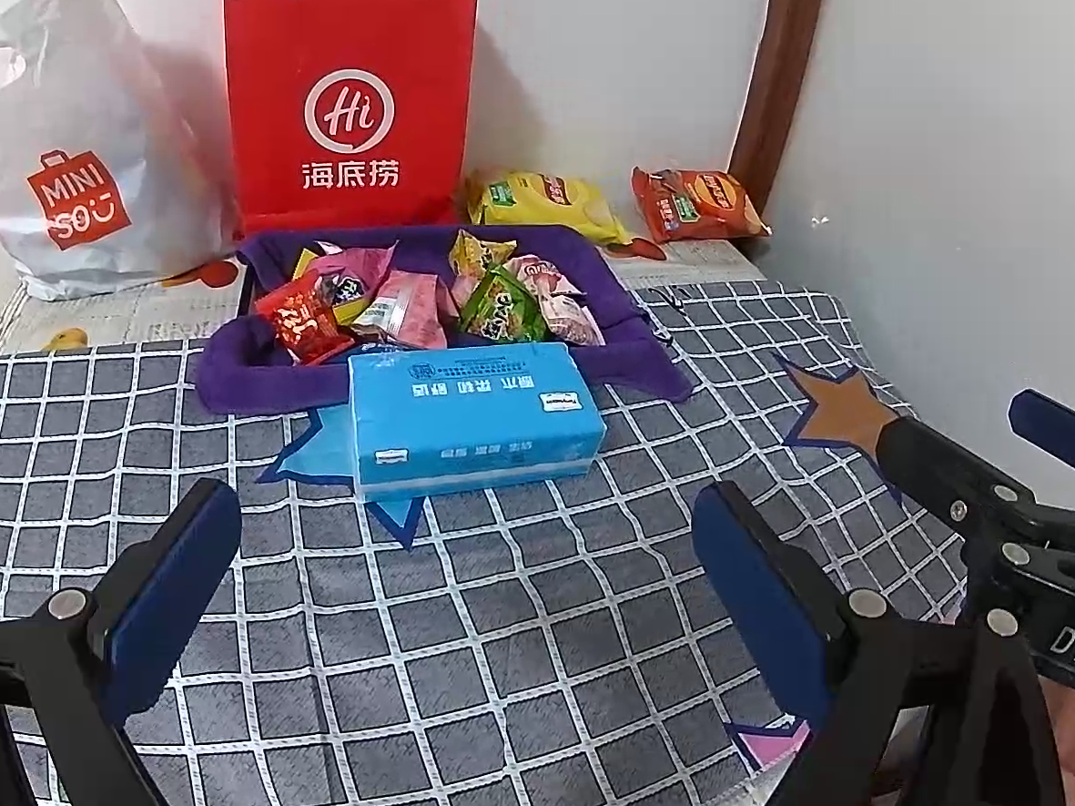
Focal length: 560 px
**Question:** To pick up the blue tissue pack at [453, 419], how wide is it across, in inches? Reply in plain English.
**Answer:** In reality, the blue tissue pack at [453, 419] is 3.7 in wide.

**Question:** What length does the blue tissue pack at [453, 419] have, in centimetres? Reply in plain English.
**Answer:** The longest measurement of the blue tissue pack at [453, 419] is around 15.2 cm.

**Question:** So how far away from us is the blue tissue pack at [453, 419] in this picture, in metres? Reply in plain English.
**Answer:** In camera coordinates, the blue tissue pack at [453, 419] has a depth of 0.331 m.

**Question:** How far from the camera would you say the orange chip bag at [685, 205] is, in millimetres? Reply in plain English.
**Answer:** Looking through the camera, the orange chip bag at [685, 205] is about 676 mm away.

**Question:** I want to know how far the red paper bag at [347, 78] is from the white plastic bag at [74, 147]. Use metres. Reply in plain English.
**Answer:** Measured point to point, the red paper bag at [347, 78] and the white plastic bag at [74, 147] are 0.258 m apart.

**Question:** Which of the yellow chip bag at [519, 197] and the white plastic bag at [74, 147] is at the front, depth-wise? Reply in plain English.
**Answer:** The yellow chip bag at [519, 197] and the white plastic bag at [74, 147] differ in depth, and the closer of them is the white plastic bag.

